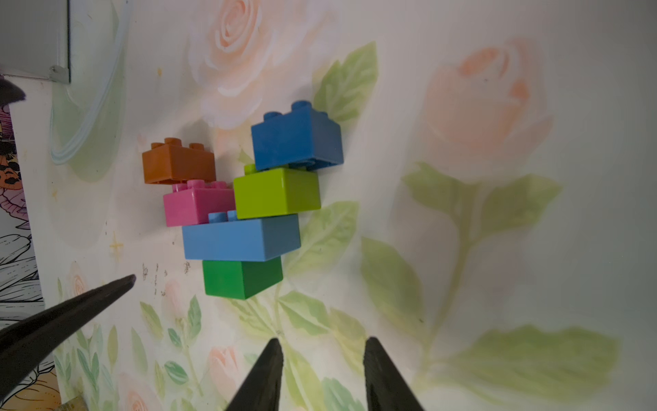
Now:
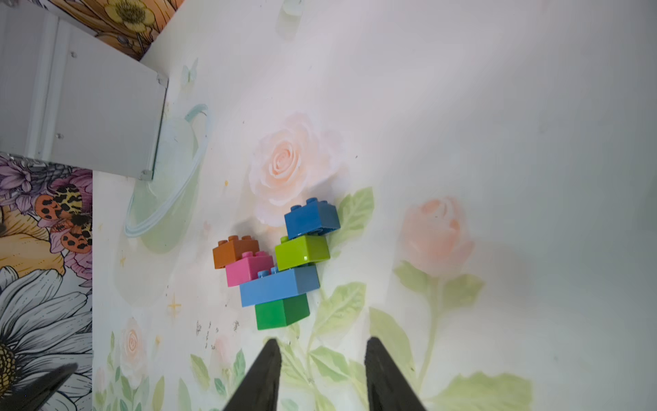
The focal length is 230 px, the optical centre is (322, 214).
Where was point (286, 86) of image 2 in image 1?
out of view
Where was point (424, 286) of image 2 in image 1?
[451, 200]
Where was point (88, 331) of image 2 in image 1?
[36, 278]
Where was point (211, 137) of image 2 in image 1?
[133, 3]
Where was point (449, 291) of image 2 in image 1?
[494, 206]
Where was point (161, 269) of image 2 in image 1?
[96, 201]
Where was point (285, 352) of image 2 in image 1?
[247, 298]
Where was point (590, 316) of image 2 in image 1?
out of view
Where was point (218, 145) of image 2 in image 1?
[144, 14]
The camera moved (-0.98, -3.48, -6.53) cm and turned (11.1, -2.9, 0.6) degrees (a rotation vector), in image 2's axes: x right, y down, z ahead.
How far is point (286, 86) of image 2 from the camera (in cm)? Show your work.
Same point in image 1: out of view, so can't triangulate
Estimated depth ≈ 24.9 cm
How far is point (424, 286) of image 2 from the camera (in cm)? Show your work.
Same point in image 1: (451, 200)
Lens distortion: small
With the camera's turn undone = (451, 200) rotated by (-11.1, 2.9, -0.6) degrees = (468, 244)
Parallax in x = 468 − 424 = 44 px
Pixels from centre = 468 − 322 = 146 px
Depth = (focal length × move right − pixels from centre × move ahead) / parallax = (230 × (-0.98) − 146 × (-6.53)) / 44 = (-225.4 − (-953.38)) / 44 = 727.98 / 44 = 16.5 cm
